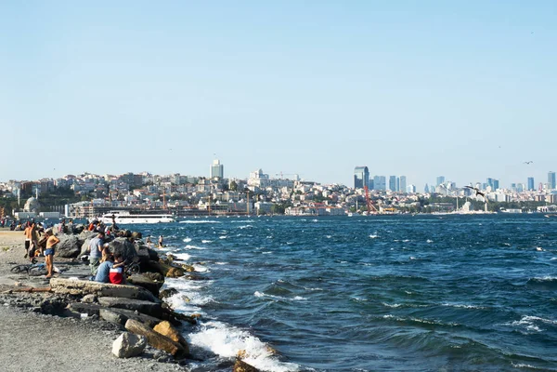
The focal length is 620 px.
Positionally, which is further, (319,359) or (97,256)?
(97,256)

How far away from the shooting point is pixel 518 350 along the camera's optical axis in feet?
43.8

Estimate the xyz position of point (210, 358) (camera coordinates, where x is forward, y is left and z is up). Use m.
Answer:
(11.84, 1.29, -3.27)

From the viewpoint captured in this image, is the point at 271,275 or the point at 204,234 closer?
the point at 271,275

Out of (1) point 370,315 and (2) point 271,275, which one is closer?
(1) point 370,315

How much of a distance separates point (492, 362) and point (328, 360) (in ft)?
10.7

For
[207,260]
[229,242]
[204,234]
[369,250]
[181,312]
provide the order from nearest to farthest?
[181,312], [207,260], [369,250], [229,242], [204,234]

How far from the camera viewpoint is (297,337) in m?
14.6

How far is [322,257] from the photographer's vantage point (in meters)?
38.2

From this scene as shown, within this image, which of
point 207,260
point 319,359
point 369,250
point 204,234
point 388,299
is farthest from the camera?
point 204,234

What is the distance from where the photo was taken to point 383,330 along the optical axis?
15438 mm

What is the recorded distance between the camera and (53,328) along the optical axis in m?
11.0

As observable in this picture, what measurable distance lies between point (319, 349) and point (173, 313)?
12.0ft

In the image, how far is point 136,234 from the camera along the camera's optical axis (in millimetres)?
49031

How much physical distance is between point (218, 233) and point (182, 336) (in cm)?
6444

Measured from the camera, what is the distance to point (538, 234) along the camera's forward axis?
67938 millimetres

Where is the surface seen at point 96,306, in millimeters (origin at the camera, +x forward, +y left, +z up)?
(12609, 3688, -2430)

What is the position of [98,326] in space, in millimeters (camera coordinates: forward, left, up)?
(11422, 3290, -2576)

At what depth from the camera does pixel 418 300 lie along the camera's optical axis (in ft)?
65.0

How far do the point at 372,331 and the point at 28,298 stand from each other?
314 inches

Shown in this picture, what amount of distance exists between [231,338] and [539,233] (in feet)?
212

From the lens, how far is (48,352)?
31.4 ft

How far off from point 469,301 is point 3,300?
1354 cm
